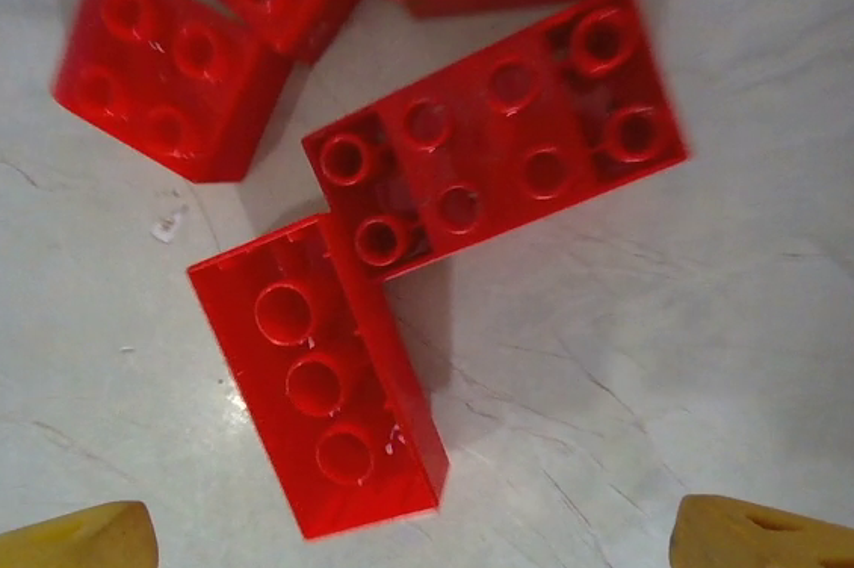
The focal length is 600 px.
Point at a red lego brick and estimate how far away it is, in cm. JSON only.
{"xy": [165, 73], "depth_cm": 11.3}
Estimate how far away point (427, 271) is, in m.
0.134
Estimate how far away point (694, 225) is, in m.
0.120
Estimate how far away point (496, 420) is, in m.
0.138
